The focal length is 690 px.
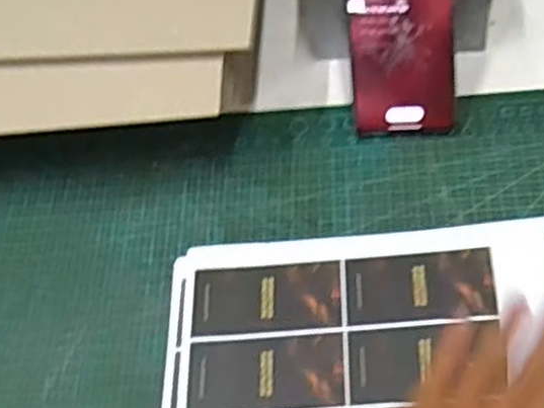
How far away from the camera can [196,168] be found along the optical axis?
532 mm

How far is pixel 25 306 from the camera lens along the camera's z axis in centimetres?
50.8

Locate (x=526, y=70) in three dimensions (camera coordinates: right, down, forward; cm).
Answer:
(19.7, -10.5, 51.6)

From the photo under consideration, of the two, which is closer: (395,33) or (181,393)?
(181,393)

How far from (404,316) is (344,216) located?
0.095m

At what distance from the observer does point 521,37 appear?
52.9 centimetres

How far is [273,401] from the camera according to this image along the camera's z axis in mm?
416

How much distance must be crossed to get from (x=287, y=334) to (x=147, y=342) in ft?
0.325

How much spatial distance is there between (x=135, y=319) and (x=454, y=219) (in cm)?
22.8

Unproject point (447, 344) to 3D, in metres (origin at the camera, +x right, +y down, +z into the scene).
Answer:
(0.105, 0.085, 0.403)

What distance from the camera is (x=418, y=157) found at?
0.497 meters

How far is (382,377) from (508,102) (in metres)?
0.234

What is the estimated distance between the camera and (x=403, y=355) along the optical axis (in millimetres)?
410

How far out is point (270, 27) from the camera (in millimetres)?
588

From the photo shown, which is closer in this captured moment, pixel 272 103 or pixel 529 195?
pixel 529 195

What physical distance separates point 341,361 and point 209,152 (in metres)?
0.200

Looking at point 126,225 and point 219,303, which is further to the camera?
point 126,225

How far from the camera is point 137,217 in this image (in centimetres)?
52.1

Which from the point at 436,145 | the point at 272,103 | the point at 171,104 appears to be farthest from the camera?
the point at 272,103

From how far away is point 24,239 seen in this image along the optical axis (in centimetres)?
53.3

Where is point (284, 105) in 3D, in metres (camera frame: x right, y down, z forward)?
(0.011, -0.077, 0.548)

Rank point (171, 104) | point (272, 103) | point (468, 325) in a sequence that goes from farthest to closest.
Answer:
point (272, 103)
point (171, 104)
point (468, 325)

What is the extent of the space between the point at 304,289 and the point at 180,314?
0.081 metres
